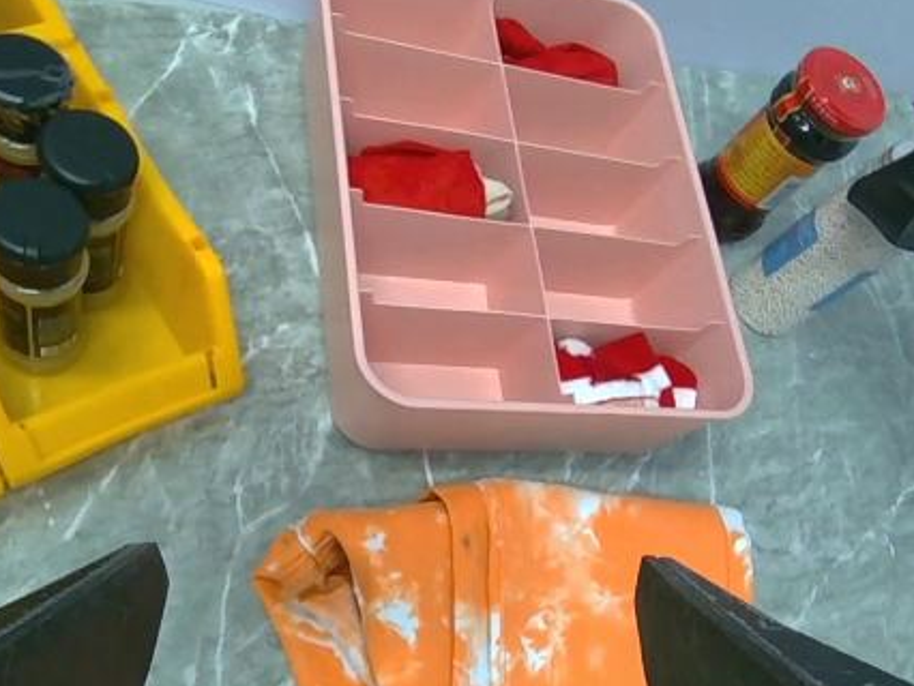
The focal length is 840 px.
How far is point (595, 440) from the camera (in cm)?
48.5
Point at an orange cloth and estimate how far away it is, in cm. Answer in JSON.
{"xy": [458, 627], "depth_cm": 40.6}
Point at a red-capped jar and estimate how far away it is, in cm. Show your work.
Location: (829, 106)
Endpoints: (758, 112), (811, 174)
Size in pixels = √((811 - 758)² + (174 - 112)²) = 82 px
Real size ≈ 5.4 cm
Depth = focal length × real size / size in pixels = 840 × 5.4 / 82 = 55.3 cm
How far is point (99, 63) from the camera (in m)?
0.494
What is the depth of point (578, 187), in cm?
54.4
